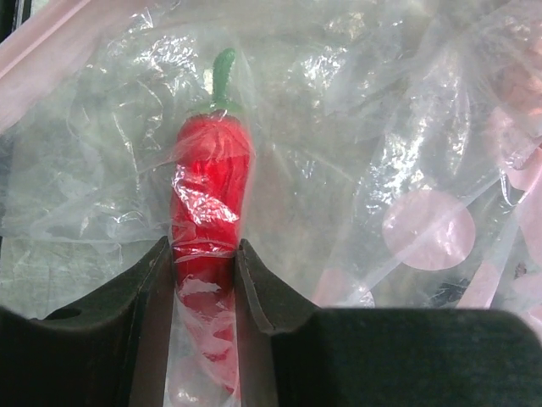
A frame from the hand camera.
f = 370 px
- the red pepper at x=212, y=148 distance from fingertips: 50 mm
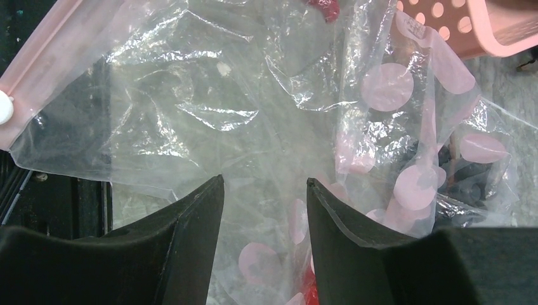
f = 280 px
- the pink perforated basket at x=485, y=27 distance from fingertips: 145 mm
